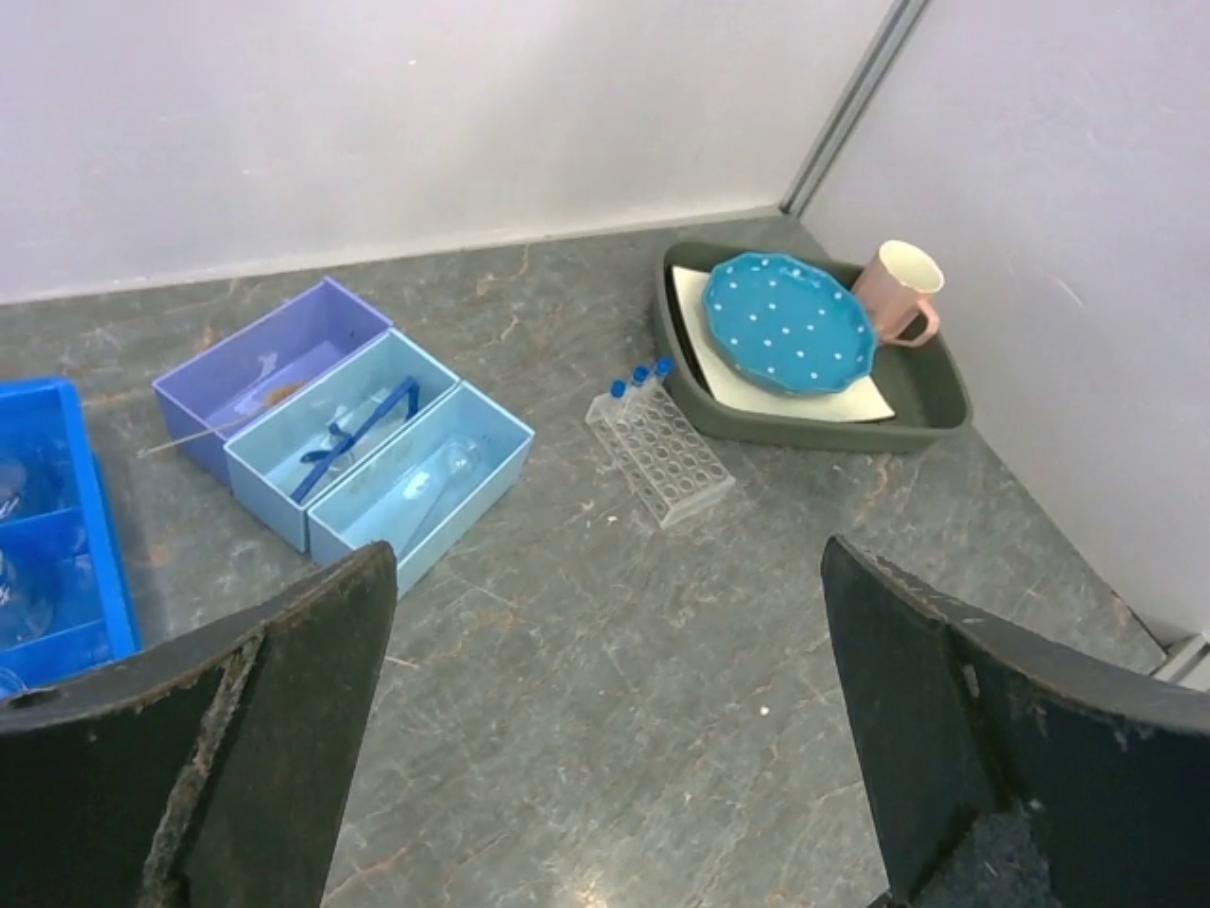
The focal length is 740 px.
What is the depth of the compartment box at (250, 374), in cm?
58.7
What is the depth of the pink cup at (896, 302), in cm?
83.6
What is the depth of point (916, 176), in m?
0.914
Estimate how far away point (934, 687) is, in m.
0.096
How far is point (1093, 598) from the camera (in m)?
0.783
